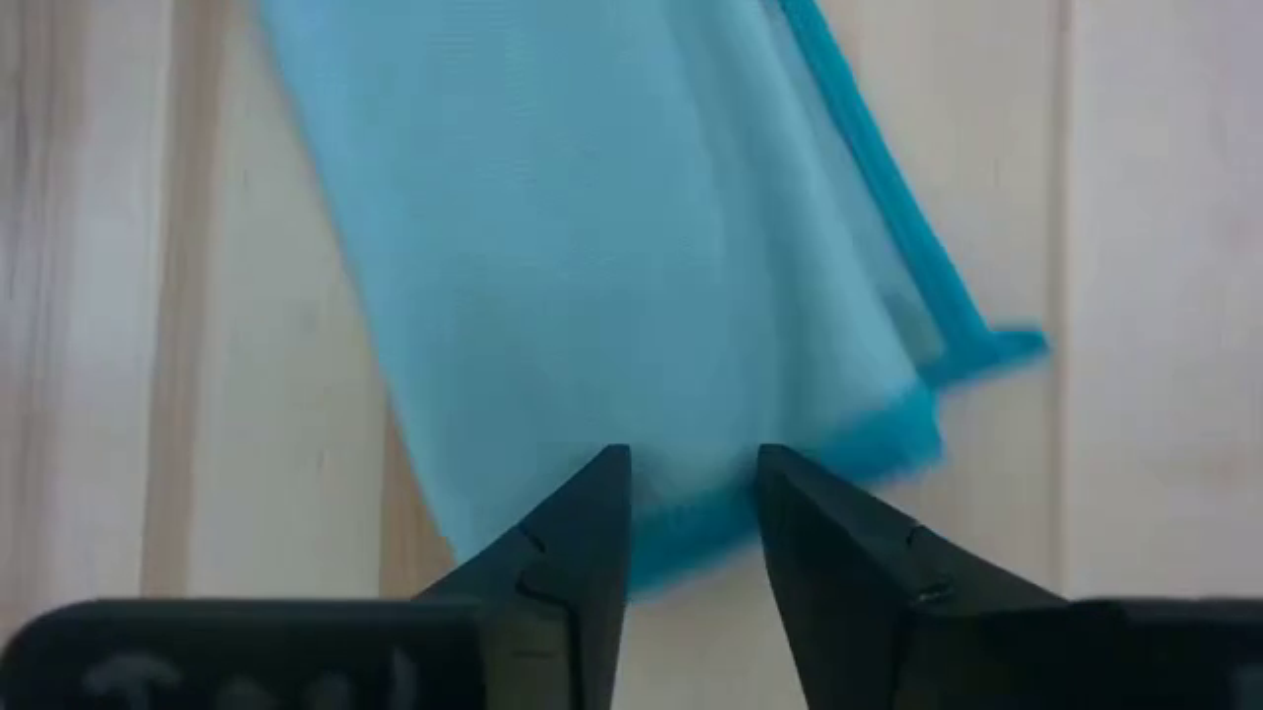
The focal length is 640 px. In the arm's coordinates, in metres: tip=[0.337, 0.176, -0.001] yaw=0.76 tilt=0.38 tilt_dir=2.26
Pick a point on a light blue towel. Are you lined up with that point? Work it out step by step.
Light blue towel: at (652, 267)
Going straight down, the gripper lands at: (688, 460)
Offset right in the picture: about -0.007 m
Offset up in the picture: about 0.036 m
Picture right, in the arm's axes = (cos(yaw), sin(yaw)) = (cos(0.76), sin(0.76)) = (0.725, 0.689)
Picture up, in the arm's axes = (-sin(yaw), cos(yaw)) = (-0.689, 0.725)
Move = offset right * picture right + offset up * picture up = -0.007 * (0.725, 0.689) + 0.036 * (-0.689, 0.725) = (-0.030, 0.021) m
Goal = tip + move = (0.337, 0.176) + (-0.030, 0.021) = (0.307, 0.197) m
Distance to move = sqrt((-0.030)^2 + 0.021^2) = 0.037 m
Lined up (within 0.02 m)? 0.037 >= 0.02, so no
